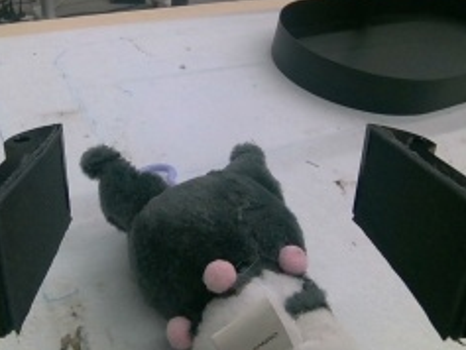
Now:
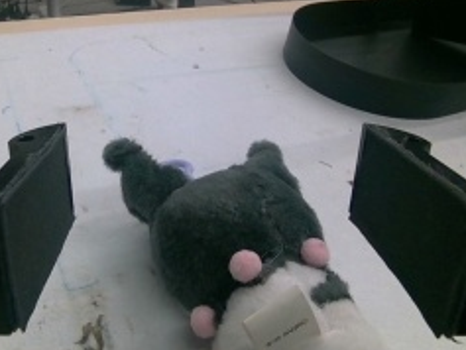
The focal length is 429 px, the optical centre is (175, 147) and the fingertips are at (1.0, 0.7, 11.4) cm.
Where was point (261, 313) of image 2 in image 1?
[231, 327]
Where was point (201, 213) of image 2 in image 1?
[176, 222]
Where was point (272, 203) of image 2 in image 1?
[249, 210]
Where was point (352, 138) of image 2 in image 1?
[340, 137]
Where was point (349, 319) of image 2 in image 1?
[324, 329]
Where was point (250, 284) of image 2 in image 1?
[224, 294]
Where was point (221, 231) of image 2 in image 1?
[195, 240]
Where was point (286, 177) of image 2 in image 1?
[266, 182]
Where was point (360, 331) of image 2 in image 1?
[336, 341]
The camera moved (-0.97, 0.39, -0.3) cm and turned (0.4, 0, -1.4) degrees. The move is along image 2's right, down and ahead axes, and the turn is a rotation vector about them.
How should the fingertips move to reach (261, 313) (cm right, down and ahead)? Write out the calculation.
Match in image 1: (231, 327)
Lens distortion: small
With the camera's turn undone = (231, 327) rotated by (-0.4, 0, 1.4) degrees = (227, 332)
Parallax in x = 227 - 261 = -34 px
Pixels from centre = 227 - 175 = 52 px
Depth = (focal length × move right - pixels from centre × move ahead) / parallax = (429 × (-0.97) - 52 × (-0.3)) / (-34) = (-416.13 - (-15.6)) / (-34) = -400.53 / (-34) = 11.8 cm
Right of the camera = (x - centre x) × depth / focal length = (261 - 175) × 11.8 / 429 = 2.4 cm
Down from the camera = (y - centre y) × depth / focal length = (313 - 147) × 11.8 / 429 = 4.6 cm
From the fingertips = (right, down, depth) - fingertips = (2.4, 4.6, 11.8) - (1.0, 0.7, 11.4) = (1.4, 3.9, 0.4) cm
Is that point where the fingertips would close? no
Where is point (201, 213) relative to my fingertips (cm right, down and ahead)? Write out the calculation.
Match in image 1: (176, 222)
Lens distortion: small
With the camera's turn undone = (176, 222) rotated by (-0.4, 0, 1.4) degrees = (174, 225)
Parallax in x = 174 - 201 = -27 px
Pixels from centre = 174 - 175 = -1 px
Depth = (focal length × move right - pixels from centre × move ahead) / parallax = (429 × (-0.97) - (-1) × (-0.3)) / (-27) = (-416.13 - 0.3) / (-27) = -416.43 / (-27) = 15.4 cm
Right of the camera = (x - centre x) × depth / focal length = (201 - 175) × 15.4 / 429 = 0.9 cm
Down from the camera = (y - centre y) × depth / focal length = (213 - 147) × 15.4 / 429 = 2.4 cm
From the fingertips = (right, down, depth) - fingertips = (0.9, 2.4, 15.4) - (1.0, 0.7, 11.4) = (-0.1, 1.7, 4.0) cm
Is that point where the fingertips would close? no
